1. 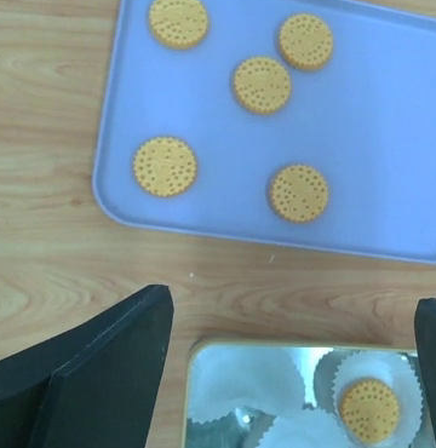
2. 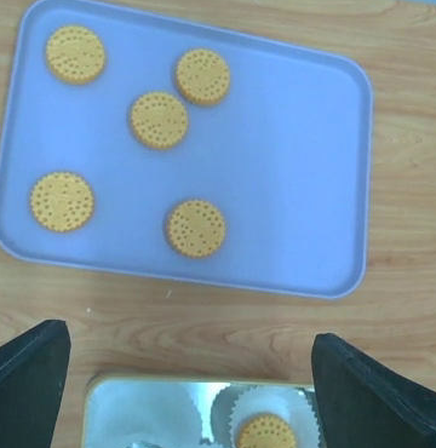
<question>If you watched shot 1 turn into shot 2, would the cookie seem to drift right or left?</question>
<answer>Left.</answer>
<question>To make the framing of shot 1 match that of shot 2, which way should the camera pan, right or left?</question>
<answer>Right.</answer>
